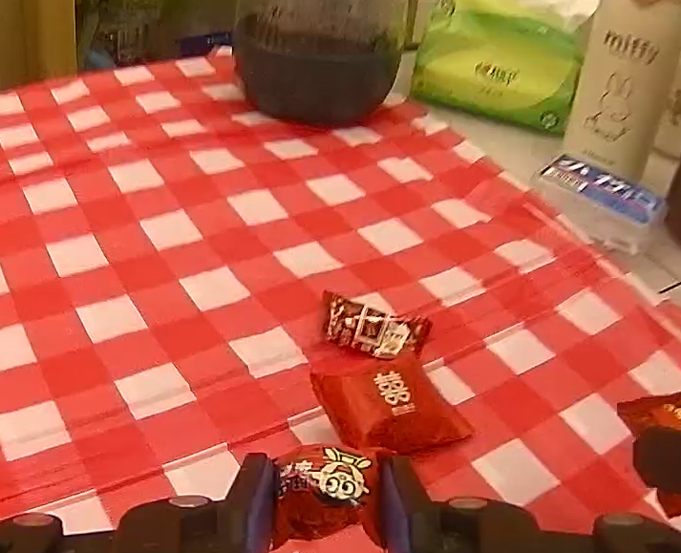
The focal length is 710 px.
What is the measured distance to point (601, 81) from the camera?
0.468m

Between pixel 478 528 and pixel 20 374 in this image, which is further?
pixel 20 374

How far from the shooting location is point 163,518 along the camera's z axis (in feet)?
0.311

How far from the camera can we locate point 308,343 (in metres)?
0.329

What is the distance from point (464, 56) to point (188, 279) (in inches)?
12.91

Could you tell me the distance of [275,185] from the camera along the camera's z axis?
43.9 cm

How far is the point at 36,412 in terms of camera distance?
274mm

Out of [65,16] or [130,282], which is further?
[65,16]

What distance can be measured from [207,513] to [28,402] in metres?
0.206

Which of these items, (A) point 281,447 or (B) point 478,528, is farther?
(A) point 281,447

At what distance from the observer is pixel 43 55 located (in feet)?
3.458

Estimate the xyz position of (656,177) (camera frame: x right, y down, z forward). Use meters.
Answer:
(0.259, -0.083, 0.540)

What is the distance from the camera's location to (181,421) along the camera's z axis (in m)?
0.282

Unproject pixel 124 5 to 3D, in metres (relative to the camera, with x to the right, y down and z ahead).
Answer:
(-0.406, -0.516, 1.238)

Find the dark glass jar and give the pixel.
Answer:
(321, 9)

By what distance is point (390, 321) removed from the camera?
1.069 ft

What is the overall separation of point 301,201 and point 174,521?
34.6 centimetres

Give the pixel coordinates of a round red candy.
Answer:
[326,491]

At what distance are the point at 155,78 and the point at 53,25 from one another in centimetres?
54.1
